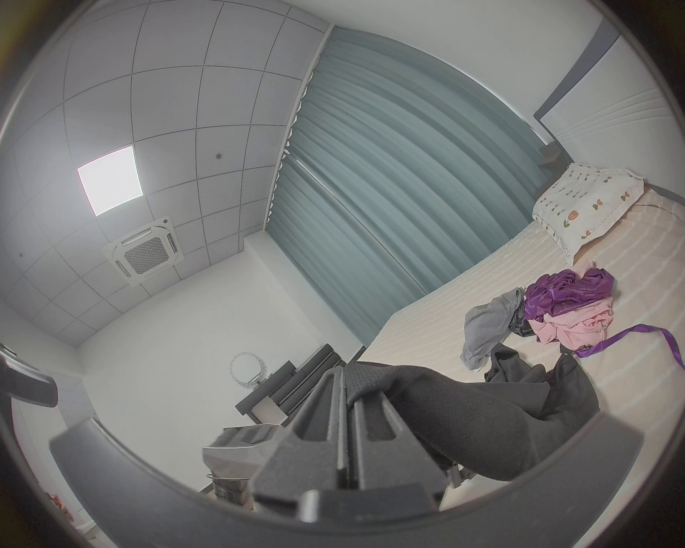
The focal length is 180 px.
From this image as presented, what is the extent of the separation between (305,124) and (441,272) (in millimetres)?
2264

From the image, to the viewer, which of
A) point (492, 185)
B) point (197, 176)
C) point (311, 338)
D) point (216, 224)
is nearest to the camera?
point (492, 185)

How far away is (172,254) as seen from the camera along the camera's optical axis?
2052 mm

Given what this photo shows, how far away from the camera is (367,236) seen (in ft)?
6.722

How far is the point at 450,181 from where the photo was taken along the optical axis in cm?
128.2

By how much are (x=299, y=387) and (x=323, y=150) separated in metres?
3.079

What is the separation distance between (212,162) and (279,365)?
9.564 feet

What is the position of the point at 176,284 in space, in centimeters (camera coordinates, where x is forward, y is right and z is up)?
(252.4, -287.0, -17.5)

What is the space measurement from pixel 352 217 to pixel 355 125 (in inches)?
38.62

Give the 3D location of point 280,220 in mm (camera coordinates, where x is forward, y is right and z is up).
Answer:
(2959, -1034, 903)

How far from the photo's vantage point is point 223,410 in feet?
6.604

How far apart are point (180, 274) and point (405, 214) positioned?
3.447 m

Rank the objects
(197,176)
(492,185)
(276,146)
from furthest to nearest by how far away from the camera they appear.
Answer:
(276,146), (197,176), (492,185)

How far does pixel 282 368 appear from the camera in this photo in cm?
238.2

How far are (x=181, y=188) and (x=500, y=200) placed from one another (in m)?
3.065

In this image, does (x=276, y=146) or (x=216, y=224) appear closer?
(x=276, y=146)

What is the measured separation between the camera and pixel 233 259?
3.202 metres

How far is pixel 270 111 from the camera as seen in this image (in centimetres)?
157.1

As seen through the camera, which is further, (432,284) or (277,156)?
(277,156)

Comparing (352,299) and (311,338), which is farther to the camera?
(311,338)

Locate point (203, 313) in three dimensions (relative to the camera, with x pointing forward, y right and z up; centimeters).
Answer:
(255.1, -226.9, -63.1)

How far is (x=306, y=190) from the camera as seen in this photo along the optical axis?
2.282 meters

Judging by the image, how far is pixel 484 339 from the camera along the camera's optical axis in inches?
18.99
